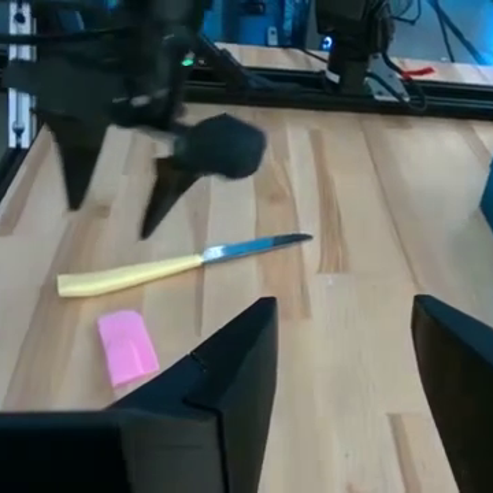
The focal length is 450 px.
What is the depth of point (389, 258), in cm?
42.1
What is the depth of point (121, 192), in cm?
43.3
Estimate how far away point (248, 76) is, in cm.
56.6
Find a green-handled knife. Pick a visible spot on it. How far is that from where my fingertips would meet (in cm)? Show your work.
Where the fingertips would meet: at (354, 318), depth ≈ 10.9 cm
Green-handled knife: at (96, 282), depth ≈ 34.7 cm
Ahead = object depth − fingertip depth = 34.7 − 10.9 = 23.8 cm
Right of the fingertips ≈ -17.9 cm
Down from the fingertips ≈ 1.3 cm
Total distance = √(ahead² + right² + down²) = √(23.8² + (-17.9)² + 1.3²) = 29.8 cm
